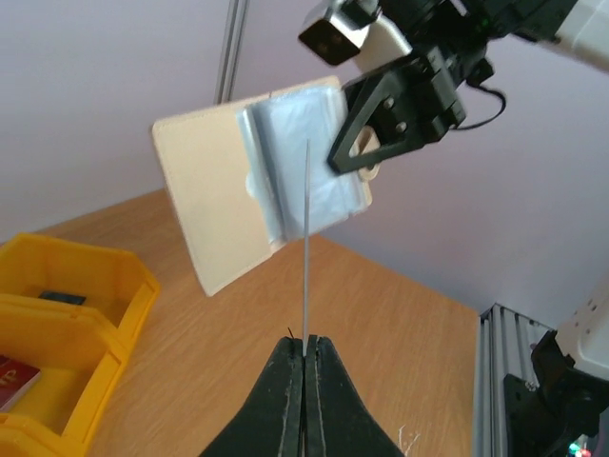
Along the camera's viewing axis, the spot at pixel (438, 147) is 28.1 in out.
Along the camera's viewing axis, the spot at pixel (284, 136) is 9.8 in out.
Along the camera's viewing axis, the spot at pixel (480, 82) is 13.4 in out.
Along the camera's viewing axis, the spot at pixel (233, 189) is 9.4 in out.
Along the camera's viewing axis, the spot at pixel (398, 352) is 22.6 in out.
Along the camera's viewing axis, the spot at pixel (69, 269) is 19.1 in out.
